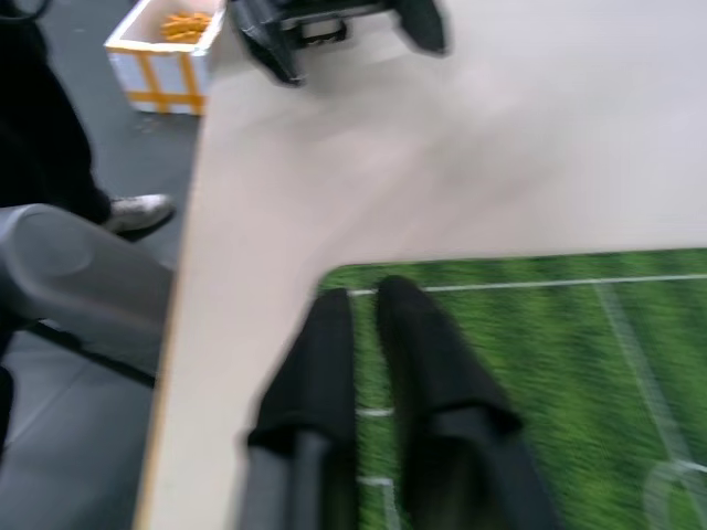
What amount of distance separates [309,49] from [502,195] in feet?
0.523

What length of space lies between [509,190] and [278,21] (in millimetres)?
143

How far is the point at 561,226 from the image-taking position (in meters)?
0.188

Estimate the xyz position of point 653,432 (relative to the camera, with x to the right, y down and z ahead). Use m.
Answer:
(0.097, 0.053, 0.137)

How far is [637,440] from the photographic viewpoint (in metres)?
0.135

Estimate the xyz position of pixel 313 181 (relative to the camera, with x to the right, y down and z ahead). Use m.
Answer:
(-0.016, -0.039, 0.208)

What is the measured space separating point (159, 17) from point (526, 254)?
1.445 m

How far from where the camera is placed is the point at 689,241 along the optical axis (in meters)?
0.181

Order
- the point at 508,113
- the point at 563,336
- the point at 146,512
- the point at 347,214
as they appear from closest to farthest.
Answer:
the point at 146,512 < the point at 563,336 < the point at 347,214 < the point at 508,113

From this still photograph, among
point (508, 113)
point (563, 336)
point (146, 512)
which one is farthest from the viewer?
point (508, 113)

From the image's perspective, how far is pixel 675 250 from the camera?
177mm

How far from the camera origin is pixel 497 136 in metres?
0.225

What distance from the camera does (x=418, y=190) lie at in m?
0.204

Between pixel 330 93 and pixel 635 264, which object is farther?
pixel 330 93

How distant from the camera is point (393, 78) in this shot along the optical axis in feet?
0.841

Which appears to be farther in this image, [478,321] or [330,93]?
[330,93]

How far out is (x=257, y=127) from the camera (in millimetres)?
233

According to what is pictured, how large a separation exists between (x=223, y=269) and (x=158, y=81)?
4.037ft

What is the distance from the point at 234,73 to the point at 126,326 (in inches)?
9.93

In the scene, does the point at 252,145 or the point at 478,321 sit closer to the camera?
the point at 478,321

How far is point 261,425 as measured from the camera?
5.9 cm

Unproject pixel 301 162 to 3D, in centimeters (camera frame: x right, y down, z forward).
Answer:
(-2.3, -5.0, 21.6)

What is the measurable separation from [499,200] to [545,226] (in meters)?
0.023
